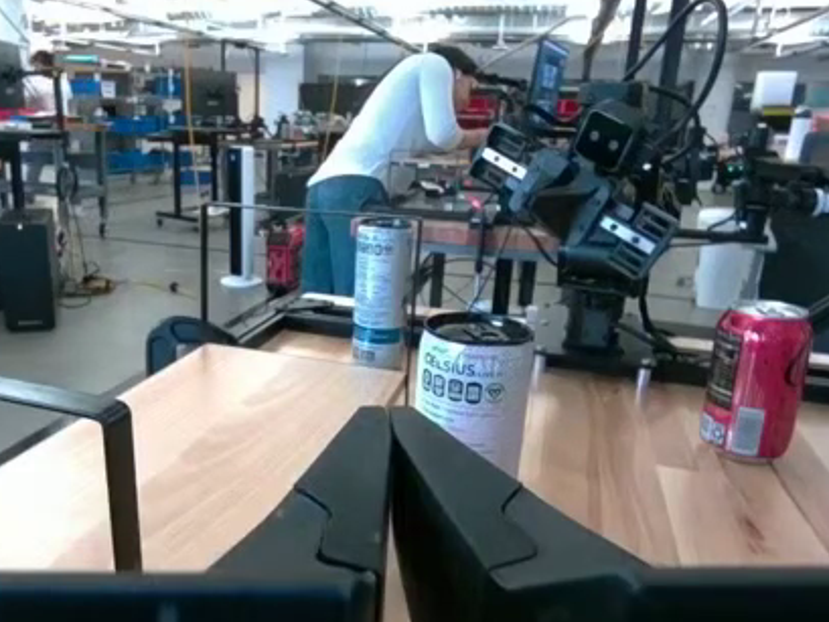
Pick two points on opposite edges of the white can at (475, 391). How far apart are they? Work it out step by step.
Physical span ≈ 5.5 cm
Edge pixels: (419, 385), (528, 398)
Span in the image = √((528 − 419)² + (398 − 385)²) = 110 px
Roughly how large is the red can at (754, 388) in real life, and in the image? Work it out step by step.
Physical span ≈ 12.8 cm
Edge pixels: (743, 458), (769, 301)
Span in the image = √((769 − 743)² + (458 − 301)²) = 159 px
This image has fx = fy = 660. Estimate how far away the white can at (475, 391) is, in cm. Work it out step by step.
Depth = focal length × physical span ÷ span in the image = 660 × 5.5 ÷ 110 = 33.0 cm
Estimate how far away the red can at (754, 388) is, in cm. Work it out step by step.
Depth = focal length × physical span ÷ span in the image = 660 × 12.8 ÷ 159 = 53.1 cm
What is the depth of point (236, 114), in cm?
458.7
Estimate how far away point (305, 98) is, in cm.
461.4
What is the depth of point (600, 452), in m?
0.543
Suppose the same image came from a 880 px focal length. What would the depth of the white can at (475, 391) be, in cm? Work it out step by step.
Depth = focal length × physical span ÷ span in the image = 880 × 5.5 ÷ 110 = 44.0 cm
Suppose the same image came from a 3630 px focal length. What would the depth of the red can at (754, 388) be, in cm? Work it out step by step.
Depth = focal length × physical span ÷ span in the image = 3630 × 12.8 ÷ 159 = 292.2 cm
